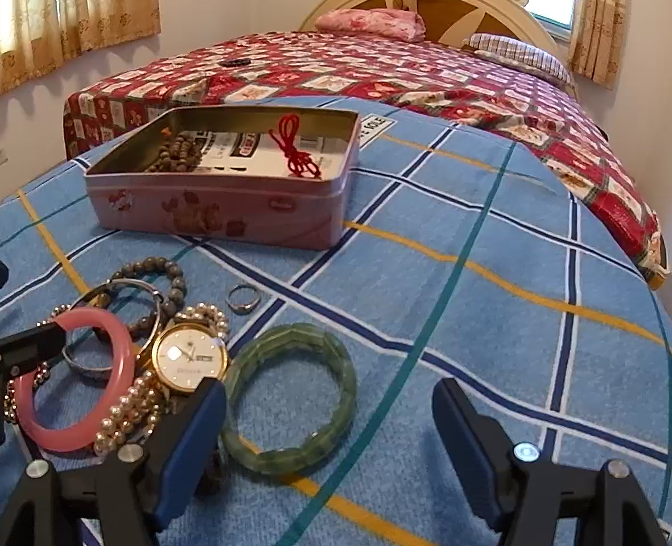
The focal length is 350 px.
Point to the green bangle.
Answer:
(291, 399)

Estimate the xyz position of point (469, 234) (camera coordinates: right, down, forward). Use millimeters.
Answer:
(94, -28, 233)

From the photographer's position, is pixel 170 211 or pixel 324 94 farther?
pixel 324 94

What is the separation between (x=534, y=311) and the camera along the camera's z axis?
18.1cm

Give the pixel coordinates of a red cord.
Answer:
(292,154)

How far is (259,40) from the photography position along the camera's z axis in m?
1.332

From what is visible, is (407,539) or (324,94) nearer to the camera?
(407,539)

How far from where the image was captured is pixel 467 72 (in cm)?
97.7

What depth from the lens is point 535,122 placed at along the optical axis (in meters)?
0.484

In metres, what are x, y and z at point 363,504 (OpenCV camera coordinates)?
(0.011, 0.083, 0.106)

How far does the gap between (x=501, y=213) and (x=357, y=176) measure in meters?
0.125

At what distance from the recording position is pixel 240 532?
0.312 ft

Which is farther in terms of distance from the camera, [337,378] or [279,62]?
[279,62]

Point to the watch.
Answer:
[188, 356]

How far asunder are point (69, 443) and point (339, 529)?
0.117 meters

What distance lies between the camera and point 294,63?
0.753 m

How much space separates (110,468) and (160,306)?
12.1 centimetres

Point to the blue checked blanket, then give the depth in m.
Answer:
[450, 257], 0.214 m

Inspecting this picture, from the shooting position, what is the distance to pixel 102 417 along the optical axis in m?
0.110

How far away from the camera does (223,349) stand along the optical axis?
147 mm

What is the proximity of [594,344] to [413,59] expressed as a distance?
1.166m
